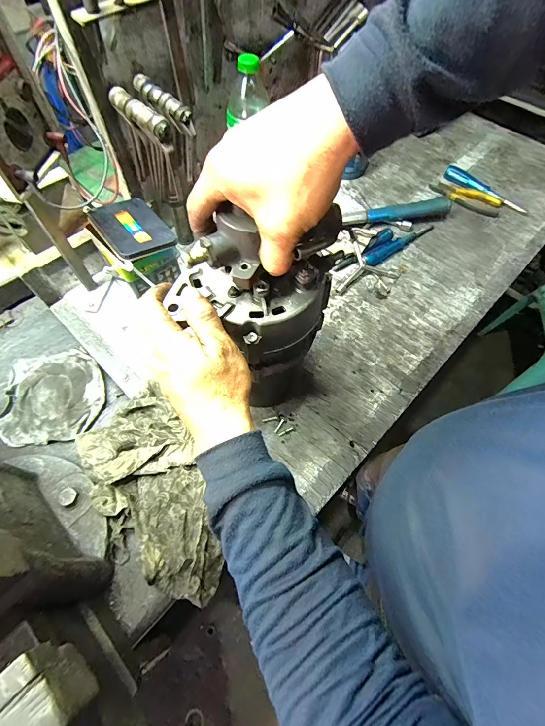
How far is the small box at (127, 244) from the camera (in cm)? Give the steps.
Edges: (113, 202), (171, 282)
Real size across the view ≈ 15.9 cm
Size in pixels = √((171 - 113)² + (282 - 202)²) = 99 px
Focal length ≈ 340 px
Distance from the camera = focal length × real size / size in pixels = 340 × 15.9 / 99 = 54.6 cm
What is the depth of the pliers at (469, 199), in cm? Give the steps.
Edges: (430, 184), (499, 211)
Real size across the view ≈ 16.3 cm
Size in pixels = √((499 - 430)² + (211 - 184)²) = 74 px
Distance from the camera = focal length × real size / size in pixels = 340 × 16.3 / 74 = 74.9 cm
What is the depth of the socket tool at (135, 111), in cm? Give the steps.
Edges: (108, 92), (169, 135)
Real size across the view ≈ 9.9 cm
Size in pixels = √((169 - 108)² + (135 - 92)²) = 75 px
Distance from the camera = focal length × real size / size in pixels = 340 × 9.9 / 75 = 44.9 cm
